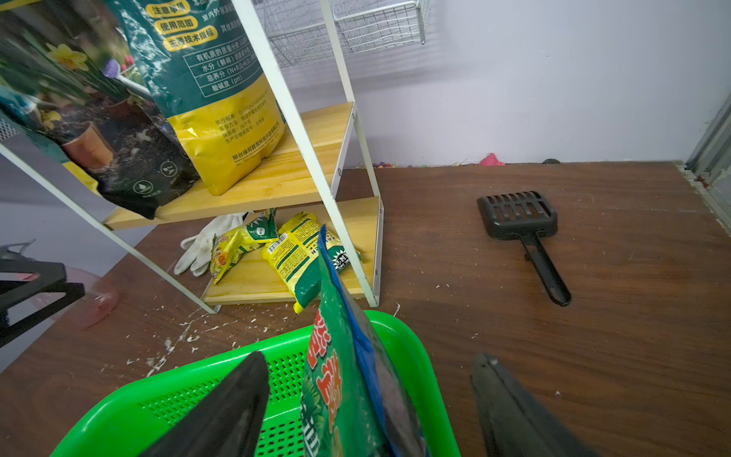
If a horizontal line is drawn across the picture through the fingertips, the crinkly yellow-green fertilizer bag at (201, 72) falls above it.
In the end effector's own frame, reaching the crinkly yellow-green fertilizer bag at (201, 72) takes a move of 5.8 inches left, 3.8 inches up and 7.6 inches forward.
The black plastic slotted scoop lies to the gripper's right.
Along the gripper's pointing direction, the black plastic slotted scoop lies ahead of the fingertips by 11.6 inches.
